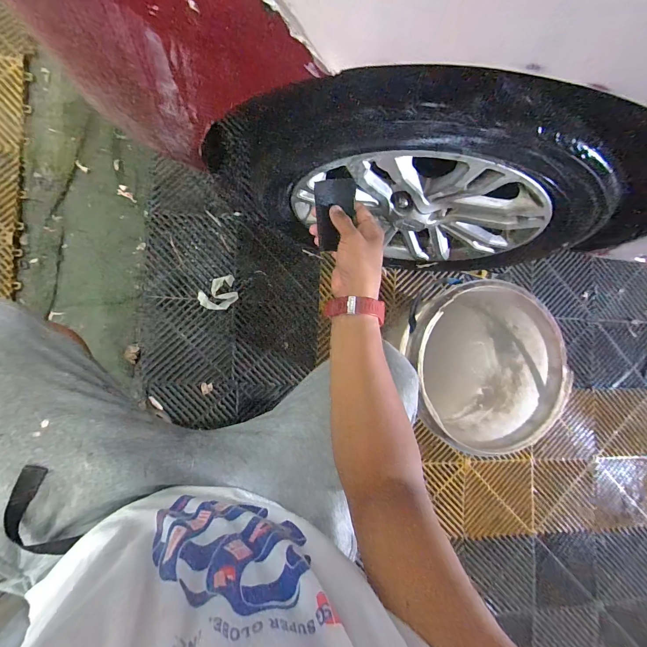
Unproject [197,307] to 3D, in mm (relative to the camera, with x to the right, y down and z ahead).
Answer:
(-289, -38, 782)

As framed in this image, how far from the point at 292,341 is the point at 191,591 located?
58.8cm

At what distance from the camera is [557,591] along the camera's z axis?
0.89 metres

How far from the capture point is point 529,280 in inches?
36.87

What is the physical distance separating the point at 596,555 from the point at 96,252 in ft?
4.92

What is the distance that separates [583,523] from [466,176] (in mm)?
1047

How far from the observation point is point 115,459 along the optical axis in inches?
17.16

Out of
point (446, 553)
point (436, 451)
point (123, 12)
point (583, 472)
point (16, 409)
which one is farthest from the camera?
point (583, 472)

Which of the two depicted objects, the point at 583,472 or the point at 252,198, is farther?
the point at 583,472

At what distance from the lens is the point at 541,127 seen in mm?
324

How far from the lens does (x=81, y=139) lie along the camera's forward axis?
0.77 metres

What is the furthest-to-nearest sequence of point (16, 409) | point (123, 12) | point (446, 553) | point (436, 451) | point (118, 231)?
point (436, 451)
point (118, 231)
point (16, 409)
point (446, 553)
point (123, 12)

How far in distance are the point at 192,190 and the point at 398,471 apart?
752mm

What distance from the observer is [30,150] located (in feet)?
2.49

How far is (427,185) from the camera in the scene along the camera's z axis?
0.50 meters

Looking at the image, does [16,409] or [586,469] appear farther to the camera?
[586,469]

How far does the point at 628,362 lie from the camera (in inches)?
38.43

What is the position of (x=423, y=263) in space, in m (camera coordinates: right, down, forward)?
(0.229, -0.136, 0.778)

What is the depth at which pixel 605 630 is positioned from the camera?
858 mm

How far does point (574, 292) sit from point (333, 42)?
1002 mm

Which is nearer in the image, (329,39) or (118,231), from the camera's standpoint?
(329,39)

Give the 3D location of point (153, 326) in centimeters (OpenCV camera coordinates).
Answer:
(-39.3, 0.7, 78.7)

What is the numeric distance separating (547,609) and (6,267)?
1.55m
